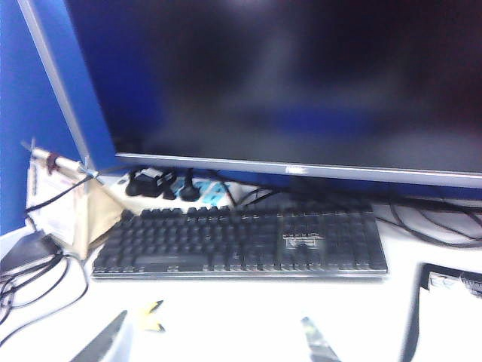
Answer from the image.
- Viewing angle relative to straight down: 59°
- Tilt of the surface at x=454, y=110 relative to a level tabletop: 83°
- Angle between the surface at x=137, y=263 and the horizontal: 12°
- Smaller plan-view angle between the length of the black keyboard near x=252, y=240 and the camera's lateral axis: 8°
